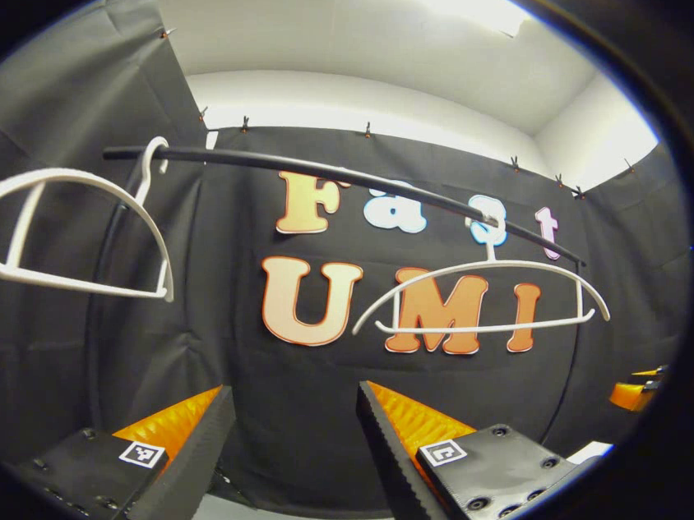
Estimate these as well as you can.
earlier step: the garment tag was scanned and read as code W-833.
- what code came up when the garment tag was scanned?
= the tag's code was W-833.
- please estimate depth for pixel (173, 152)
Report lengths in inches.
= 9.2
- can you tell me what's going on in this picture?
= a two-fingered gripper faces a rail with hangers on it, in front of a dark cloth backdrop with letters spelling fast umi.
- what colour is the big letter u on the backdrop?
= light peach with an orange-brown edge
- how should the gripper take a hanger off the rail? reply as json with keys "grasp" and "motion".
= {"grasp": "close gently on the neck just below the hook", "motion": "lift up until the hook clears the rail, then pull away"}
